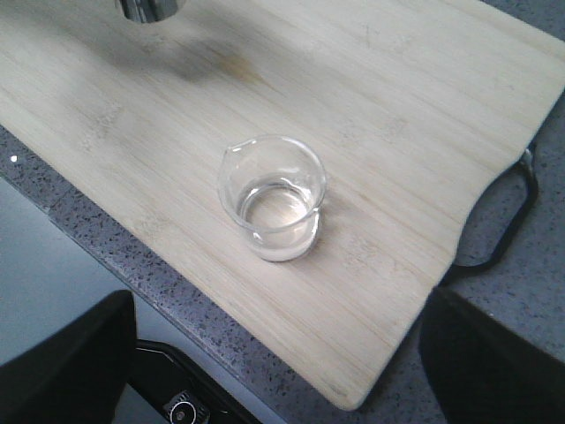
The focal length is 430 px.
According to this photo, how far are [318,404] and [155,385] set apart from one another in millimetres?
86

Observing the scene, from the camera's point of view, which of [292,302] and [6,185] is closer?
[292,302]

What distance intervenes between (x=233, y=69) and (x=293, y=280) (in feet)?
0.489

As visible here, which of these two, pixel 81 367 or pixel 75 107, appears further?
pixel 75 107

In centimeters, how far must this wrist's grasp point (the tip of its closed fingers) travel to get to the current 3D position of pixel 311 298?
11.6

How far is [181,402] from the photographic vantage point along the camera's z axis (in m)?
0.224

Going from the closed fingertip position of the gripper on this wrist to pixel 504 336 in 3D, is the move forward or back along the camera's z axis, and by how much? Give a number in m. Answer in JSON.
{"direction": "back", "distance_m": 0.028}

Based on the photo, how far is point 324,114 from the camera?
27.5cm

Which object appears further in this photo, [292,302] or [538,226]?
[538,226]

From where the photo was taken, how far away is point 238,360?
0.766 feet

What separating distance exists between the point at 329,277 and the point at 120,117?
0.169 meters

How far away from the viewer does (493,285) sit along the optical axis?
0.248 metres

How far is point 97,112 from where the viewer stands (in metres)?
0.283

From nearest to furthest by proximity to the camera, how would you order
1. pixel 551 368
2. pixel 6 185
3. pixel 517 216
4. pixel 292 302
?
pixel 551 368, pixel 292 302, pixel 517 216, pixel 6 185

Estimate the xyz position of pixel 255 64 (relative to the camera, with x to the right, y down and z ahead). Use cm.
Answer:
(-2.0, -9.4, 29.3)

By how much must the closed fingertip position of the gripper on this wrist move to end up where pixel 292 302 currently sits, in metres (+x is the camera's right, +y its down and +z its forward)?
(0.003, 0.021, 0.113)

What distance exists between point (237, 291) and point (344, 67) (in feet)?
0.534

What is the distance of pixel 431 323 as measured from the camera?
0.367 ft

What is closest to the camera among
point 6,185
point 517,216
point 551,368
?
point 551,368

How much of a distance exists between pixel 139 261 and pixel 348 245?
12.4 centimetres

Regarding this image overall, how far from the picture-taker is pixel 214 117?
277mm

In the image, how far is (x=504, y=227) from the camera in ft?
0.851

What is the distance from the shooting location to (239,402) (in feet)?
0.743

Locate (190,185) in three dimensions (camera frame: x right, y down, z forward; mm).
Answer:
(-58, -11, 260)

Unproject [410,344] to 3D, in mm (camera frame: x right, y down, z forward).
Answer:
(68, 77, 237)

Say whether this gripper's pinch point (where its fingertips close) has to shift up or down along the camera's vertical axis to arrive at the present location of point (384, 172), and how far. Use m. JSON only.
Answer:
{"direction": "up", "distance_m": 0.050}

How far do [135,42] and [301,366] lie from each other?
0.785 ft
